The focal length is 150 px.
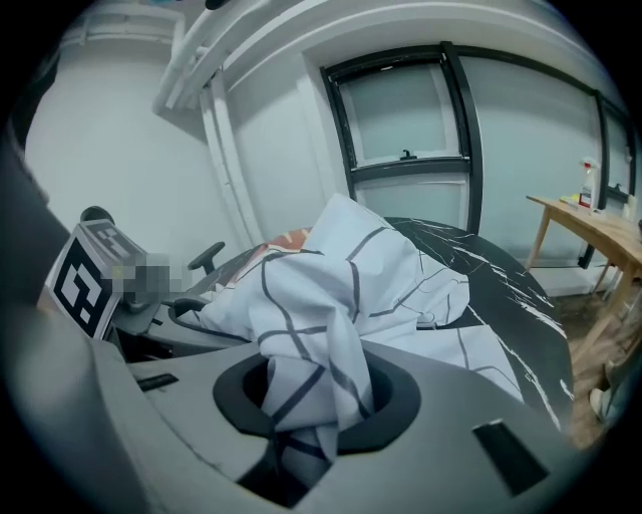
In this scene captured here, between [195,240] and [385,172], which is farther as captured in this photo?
[195,240]

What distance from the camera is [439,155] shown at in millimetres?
760

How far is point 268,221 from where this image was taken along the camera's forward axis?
1240 millimetres

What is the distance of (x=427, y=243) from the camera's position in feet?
0.972

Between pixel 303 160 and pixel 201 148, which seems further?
pixel 201 148

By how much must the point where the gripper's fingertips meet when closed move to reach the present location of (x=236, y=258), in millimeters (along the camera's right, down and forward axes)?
(-306, -44, 408)

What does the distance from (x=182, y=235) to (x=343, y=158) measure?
1354mm

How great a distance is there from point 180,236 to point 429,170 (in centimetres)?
186.5

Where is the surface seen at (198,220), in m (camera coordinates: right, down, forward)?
(-1.023, -0.296, 1.040)

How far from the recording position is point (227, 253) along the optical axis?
1.300 metres

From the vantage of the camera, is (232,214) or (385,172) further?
(232,214)

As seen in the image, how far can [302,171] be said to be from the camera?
2.964 ft

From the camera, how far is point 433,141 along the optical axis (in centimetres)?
73.0

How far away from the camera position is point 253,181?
1097 millimetres

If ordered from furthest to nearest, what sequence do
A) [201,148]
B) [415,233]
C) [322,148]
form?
[201,148] → [322,148] → [415,233]

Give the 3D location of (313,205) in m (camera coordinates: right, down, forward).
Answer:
(-0.053, -0.343, 0.996)

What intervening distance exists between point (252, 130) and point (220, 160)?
324 millimetres

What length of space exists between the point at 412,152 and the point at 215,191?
5.352ft

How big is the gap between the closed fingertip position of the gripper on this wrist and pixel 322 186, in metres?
0.928

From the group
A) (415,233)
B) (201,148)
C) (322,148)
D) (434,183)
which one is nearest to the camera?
(415,233)

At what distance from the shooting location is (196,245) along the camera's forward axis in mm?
1038

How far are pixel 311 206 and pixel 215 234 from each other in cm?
91.0

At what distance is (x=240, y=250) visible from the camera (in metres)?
1.429

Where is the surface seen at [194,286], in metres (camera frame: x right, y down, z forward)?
(-0.385, 0.093, 0.376)

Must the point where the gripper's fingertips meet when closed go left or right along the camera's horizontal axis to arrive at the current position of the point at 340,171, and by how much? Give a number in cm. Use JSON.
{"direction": "right", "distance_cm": 13.7}

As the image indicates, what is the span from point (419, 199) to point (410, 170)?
8.83 inches
